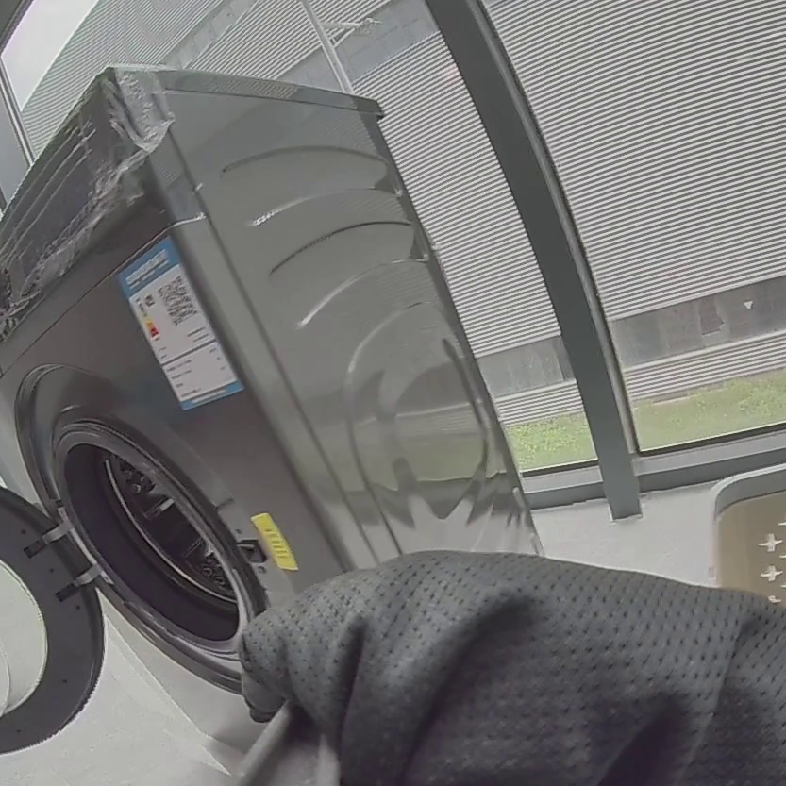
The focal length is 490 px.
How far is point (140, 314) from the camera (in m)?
0.327
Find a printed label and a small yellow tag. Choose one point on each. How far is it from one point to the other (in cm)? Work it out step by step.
Printed label: pixel (170, 315), depth ≈ 31.2 cm
Small yellow tag: pixel (264, 522), depth ≈ 36.0 cm
Offset in the image plane ≈ 15.8 cm
Depth offset = 36.0 - 31.2 = 4.8 cm
Distance = √(offset in the image plane² + depth offset²) = √(15.8² + 4.8²) = 16.5 cm
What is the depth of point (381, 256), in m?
0.484
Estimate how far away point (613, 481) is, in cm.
89.0
